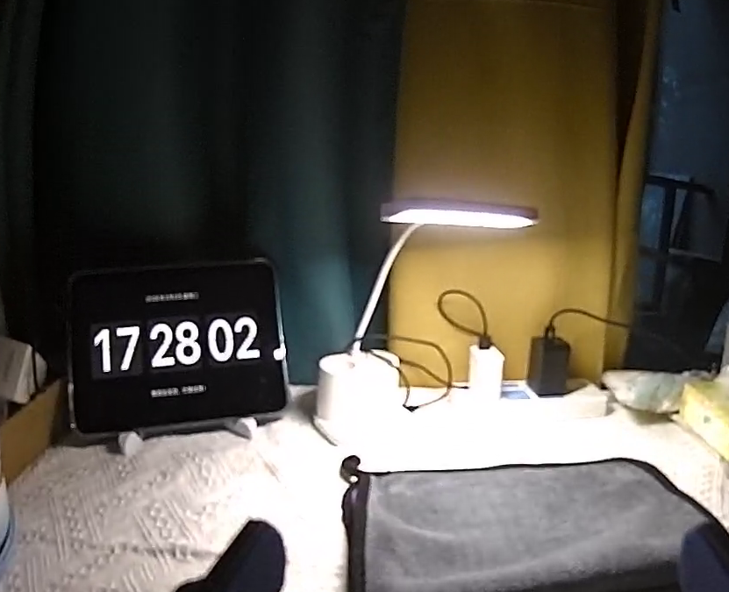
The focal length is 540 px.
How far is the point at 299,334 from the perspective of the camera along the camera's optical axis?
66.4 centimetres

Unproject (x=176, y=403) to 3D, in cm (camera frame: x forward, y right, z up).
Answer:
(56.1, -21.0, -11.0)

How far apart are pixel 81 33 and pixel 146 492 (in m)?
0.53

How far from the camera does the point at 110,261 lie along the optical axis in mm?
624

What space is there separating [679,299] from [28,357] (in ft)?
8.33

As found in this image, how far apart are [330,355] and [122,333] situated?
259 mm

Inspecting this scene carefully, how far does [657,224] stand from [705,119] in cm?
60.8

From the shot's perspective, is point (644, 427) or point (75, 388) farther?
point (644, 427)

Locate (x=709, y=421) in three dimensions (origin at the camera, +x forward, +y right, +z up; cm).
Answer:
(48.2, 36.9, -12.8)

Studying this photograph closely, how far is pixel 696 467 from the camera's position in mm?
474

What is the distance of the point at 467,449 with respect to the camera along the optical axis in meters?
0.54

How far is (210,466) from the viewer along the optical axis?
49.3cm

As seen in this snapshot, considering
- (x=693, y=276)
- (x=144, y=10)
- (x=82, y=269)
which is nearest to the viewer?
(x=144, y=10)

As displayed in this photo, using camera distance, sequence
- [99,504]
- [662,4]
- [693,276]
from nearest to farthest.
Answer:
[99,504], [662,4], [693,276]

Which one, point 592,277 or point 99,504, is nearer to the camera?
point 99,504

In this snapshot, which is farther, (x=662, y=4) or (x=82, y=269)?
(x=82, y=269)

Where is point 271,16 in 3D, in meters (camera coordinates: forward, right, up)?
(0.572, -0.124, 0.331)

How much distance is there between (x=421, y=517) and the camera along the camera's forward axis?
1.345ft

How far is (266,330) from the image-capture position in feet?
2.03

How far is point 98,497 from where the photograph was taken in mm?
432

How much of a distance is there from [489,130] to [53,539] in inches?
23.55

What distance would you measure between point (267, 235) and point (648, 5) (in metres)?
0.53

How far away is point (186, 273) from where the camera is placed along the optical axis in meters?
0.61
